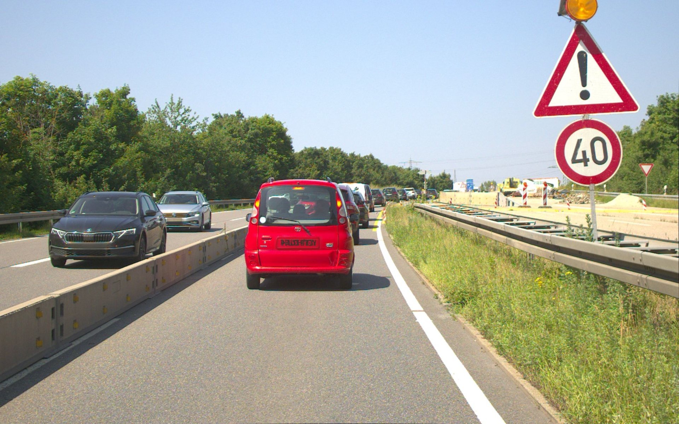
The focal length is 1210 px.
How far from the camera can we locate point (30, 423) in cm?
782

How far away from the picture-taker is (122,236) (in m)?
24.3

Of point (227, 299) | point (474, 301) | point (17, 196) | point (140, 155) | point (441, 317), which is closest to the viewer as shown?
point (441, 317)

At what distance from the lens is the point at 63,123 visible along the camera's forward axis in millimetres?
70760

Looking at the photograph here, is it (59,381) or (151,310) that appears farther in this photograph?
(151,310)

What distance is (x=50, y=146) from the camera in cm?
5819

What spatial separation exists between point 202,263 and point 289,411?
13145mm

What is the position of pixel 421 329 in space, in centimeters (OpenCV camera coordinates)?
(92, 132, 1323)

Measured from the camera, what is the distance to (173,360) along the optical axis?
35.6ft

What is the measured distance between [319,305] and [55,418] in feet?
25.9

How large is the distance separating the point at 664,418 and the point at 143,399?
395 cm

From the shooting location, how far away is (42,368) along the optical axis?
10267 millimetres

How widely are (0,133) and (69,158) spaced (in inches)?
735

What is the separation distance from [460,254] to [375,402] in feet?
41.9

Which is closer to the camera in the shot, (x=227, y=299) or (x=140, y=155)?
(x=227, y=299)

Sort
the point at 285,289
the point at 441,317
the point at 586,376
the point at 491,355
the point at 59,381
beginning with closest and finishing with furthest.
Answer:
the point at 586,376 → the point at 59,381 → the point at 491,355 → the point at 441,317 → the point at 285,289

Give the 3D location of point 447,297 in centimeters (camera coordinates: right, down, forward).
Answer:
(151, 123, 1668)

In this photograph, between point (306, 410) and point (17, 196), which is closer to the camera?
point (306, 410)

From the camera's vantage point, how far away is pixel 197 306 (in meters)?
15.7

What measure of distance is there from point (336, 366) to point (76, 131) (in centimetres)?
5828

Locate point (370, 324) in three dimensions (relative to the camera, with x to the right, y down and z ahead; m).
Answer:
(0.38, 1.31, 13.61)

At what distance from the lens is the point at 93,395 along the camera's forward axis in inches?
353

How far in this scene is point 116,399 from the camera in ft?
28.9
